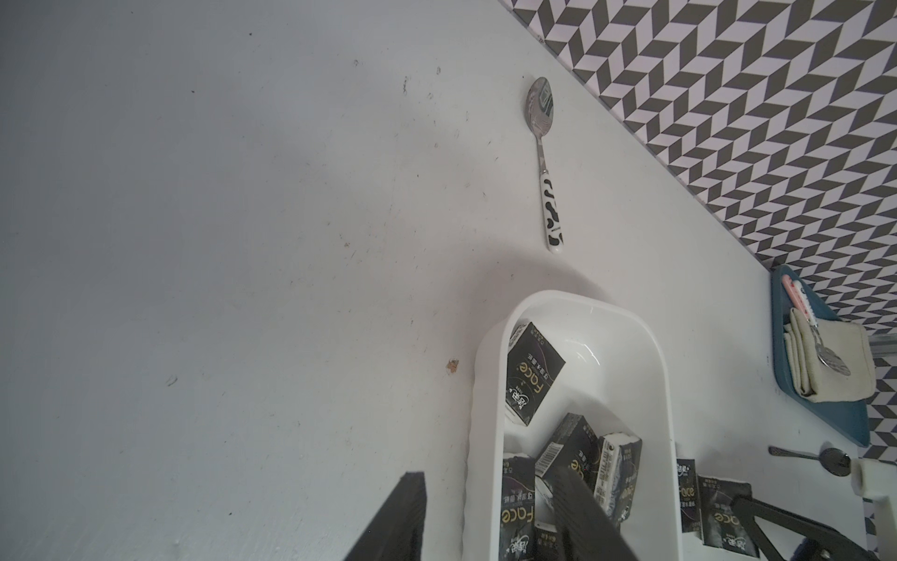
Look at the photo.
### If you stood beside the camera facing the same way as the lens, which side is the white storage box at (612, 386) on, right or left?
Right.

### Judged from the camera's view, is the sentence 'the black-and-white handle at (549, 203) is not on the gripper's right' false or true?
False.

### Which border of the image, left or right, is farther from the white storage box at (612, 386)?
Left.

